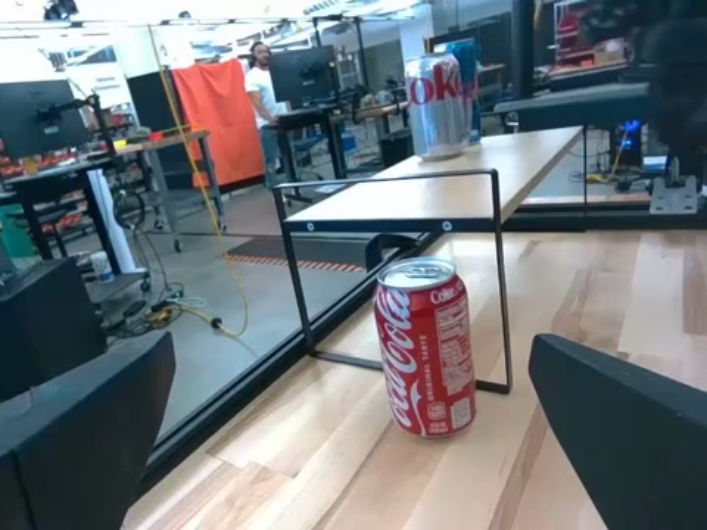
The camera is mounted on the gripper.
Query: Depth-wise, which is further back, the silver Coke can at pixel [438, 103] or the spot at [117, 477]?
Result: The more distant is the silver Coke can at pixel [438, 103].
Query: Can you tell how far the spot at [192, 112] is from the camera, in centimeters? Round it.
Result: Its depth is about 473 cm.
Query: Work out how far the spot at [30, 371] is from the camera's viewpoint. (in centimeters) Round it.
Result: Estimated at 200 cm.
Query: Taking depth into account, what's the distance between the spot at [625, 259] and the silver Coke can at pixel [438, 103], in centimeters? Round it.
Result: Straight line: 29 cm.
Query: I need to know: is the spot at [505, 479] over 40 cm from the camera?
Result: nope
